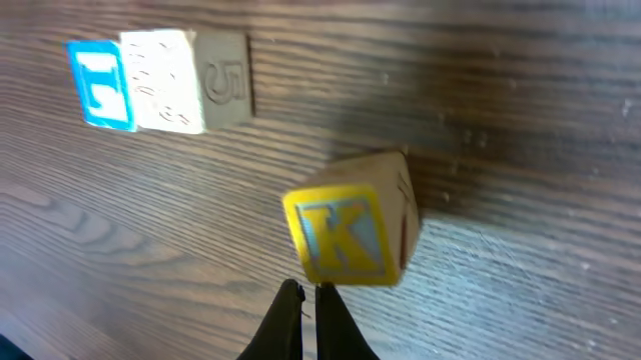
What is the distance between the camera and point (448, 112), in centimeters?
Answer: Approximately 9.4 centimeters.
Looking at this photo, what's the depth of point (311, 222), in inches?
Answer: The camera is 3.6 inches from point (311, 222).
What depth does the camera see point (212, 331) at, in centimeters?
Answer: Estimated at 19.1 centimeters.
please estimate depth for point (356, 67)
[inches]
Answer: Looks like 4.0 inches.
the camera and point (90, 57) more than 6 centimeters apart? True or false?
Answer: True
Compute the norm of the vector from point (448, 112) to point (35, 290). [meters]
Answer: Somewhere around 0.402 meters.
